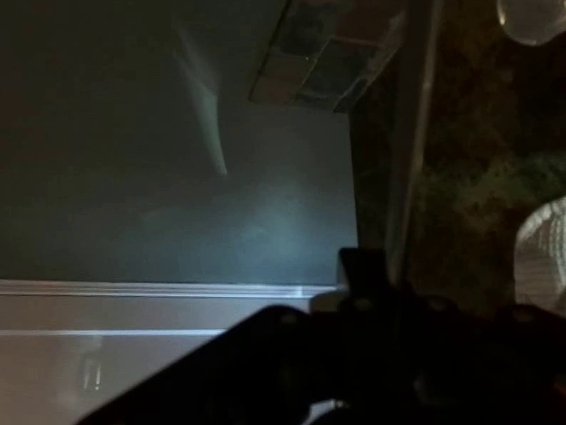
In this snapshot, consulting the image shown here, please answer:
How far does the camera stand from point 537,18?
0.693ft

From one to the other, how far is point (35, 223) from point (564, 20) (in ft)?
3.209

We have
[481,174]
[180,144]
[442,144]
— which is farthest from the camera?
[180,144]

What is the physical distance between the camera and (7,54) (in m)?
0.481

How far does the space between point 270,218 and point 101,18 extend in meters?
0.599

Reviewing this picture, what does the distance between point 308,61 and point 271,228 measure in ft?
1.931

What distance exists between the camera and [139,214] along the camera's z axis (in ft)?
3.111

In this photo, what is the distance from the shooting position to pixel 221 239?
1.131 m

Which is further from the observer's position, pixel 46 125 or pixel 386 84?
pixel 46 125

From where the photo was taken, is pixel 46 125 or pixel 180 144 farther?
pixel 180 144

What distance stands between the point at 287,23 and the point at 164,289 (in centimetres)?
127.5

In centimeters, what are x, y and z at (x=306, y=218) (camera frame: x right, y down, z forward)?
(4.4, 1.1, 98.7)

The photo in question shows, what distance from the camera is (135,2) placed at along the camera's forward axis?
42.0cm

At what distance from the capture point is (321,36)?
45.6cm

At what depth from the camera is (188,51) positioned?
483mm

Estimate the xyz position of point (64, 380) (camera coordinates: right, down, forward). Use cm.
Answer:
(-62.0, 47.6, 145.2)

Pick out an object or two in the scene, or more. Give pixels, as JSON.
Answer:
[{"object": "spoon", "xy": [413, 125]}]

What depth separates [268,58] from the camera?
0.487m
